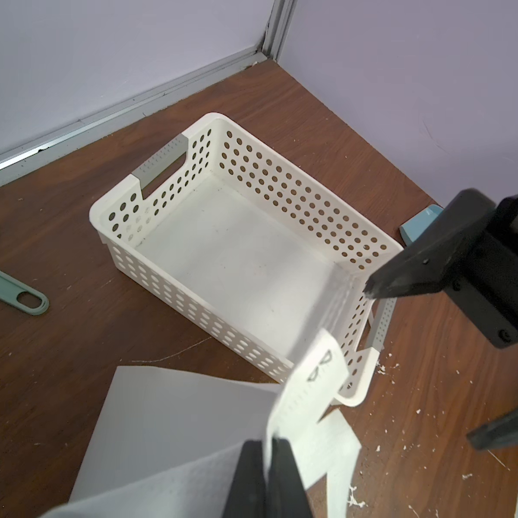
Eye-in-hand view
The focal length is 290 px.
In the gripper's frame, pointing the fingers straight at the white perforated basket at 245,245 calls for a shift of 2.9 cm to the left and 4.8 cm down.
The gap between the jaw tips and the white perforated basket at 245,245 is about 31.2 cm.
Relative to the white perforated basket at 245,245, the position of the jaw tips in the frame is lower.
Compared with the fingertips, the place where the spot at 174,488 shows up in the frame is lower.
